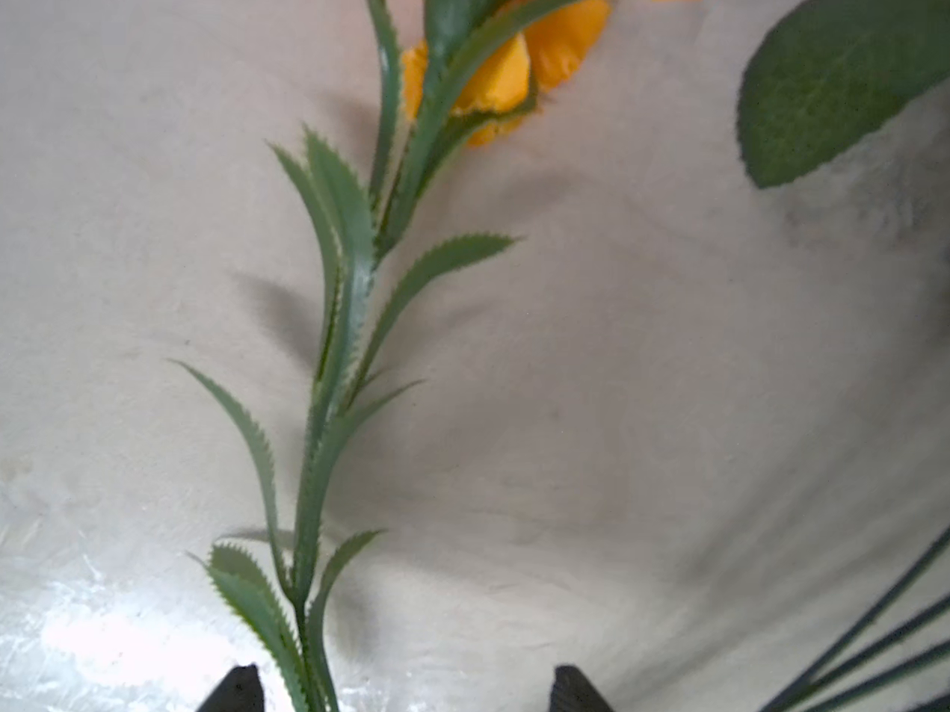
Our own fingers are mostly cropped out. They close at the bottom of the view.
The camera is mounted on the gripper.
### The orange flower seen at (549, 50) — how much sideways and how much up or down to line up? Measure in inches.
The offset is 1.2 inches right and 4.1 inches up.

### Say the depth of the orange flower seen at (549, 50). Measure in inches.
4.0 inches or so.

